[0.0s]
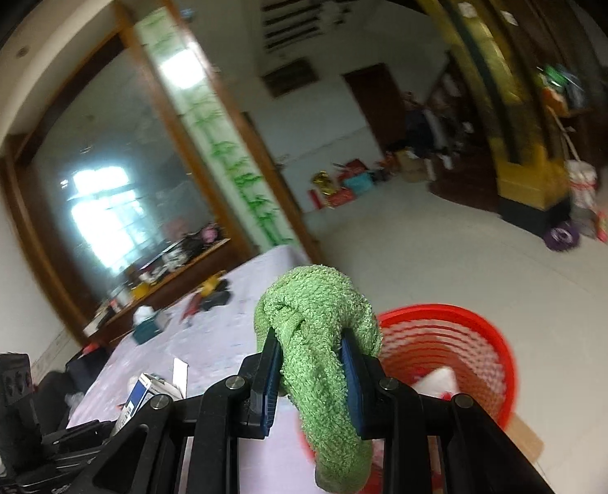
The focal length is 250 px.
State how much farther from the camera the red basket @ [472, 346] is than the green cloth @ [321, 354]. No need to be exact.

0.10 metres more distance.

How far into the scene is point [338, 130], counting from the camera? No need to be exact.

The camera is 4.16 metres from point [338, 130].

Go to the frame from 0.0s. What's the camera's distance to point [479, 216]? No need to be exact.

Roughly 1.77 metres from the viewpoint.

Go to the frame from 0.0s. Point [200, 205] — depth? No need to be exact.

That's 1.15 metres.

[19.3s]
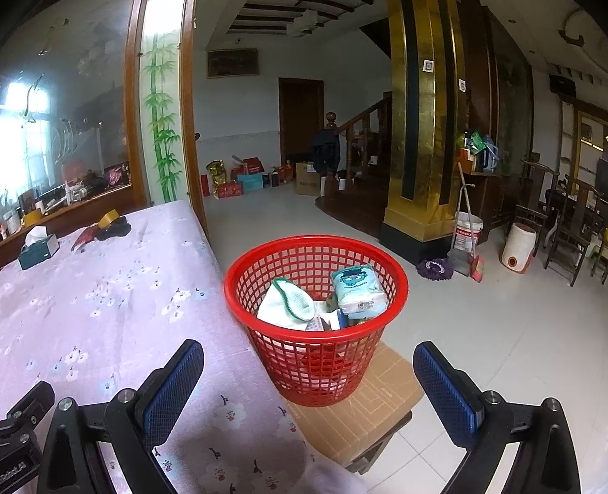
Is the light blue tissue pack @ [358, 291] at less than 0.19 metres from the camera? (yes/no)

No.

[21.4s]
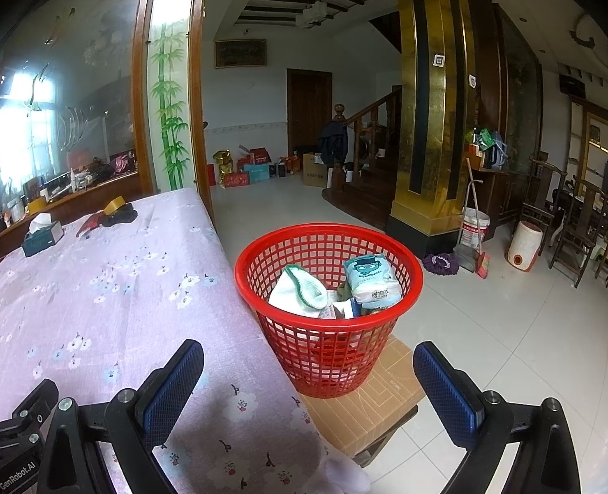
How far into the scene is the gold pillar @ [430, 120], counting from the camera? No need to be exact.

Somewhere near 1.45 metres.

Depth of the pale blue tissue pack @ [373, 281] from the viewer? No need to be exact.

Around 0.26 metres.

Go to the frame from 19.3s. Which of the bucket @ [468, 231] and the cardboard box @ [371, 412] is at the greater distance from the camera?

It would be the bucket.

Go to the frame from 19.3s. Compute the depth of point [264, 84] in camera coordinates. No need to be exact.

Depth: 3.93 metres.

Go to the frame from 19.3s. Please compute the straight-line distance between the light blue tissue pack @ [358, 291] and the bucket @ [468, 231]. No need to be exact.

Close to 2.05 metres.

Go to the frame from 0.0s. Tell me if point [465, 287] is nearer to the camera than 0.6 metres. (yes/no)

No.

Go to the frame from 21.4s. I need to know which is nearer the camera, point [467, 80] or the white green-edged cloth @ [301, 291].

The nearer one is the white green-edged cloth @ [301, 291].

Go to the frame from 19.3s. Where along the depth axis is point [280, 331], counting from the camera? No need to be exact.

Somewhere near 0.20 metres.

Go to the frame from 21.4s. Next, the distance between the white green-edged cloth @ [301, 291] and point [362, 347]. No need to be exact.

Best guess: 0.09 metres.

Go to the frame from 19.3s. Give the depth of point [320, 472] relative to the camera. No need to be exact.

Depth: 0.13 metres.

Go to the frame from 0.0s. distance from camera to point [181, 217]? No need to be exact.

About 1.17 metres from the camera.

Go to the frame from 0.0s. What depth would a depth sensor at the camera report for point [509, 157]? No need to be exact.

I'd estimate 1.19 metres.

